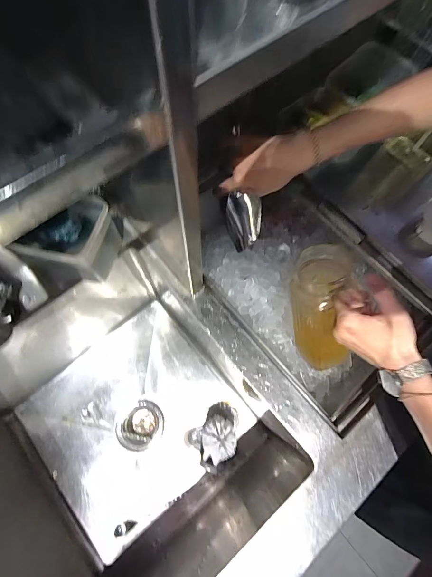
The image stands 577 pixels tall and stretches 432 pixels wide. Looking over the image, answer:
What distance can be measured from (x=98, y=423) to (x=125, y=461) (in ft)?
0.355

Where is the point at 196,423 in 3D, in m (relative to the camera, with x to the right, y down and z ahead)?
(-0.046, 0.325, 0.707)

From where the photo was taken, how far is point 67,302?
516mm

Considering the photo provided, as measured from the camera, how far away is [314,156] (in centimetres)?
37.7

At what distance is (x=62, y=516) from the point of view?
61.8cm

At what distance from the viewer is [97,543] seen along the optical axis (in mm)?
612

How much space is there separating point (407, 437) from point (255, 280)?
42.3 centimetres

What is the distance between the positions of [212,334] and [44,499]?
21.20 inches

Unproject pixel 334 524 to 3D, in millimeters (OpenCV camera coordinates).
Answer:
(158, 313, 392)

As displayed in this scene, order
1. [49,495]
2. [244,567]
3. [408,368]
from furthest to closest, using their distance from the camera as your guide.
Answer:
[49,495] → [244,567] → [408,368]

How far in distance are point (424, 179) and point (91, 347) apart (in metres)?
0.891

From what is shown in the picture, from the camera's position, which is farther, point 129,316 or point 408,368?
point 129,316

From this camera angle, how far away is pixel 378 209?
725mm

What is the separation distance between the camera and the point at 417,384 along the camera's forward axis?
31.3 centimetres

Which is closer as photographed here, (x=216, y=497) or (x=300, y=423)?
(x=300, y=423)

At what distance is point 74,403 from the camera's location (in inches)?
27.78

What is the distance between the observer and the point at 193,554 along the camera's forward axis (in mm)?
666

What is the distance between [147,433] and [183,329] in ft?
0.889

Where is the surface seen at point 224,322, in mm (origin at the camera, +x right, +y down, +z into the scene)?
(14, 55, 480)

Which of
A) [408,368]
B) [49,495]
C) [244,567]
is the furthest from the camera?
[49,495]

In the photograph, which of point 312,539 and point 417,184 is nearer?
point 312,539

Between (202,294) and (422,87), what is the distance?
37.7 centimetres

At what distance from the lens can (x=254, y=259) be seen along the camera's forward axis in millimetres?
743
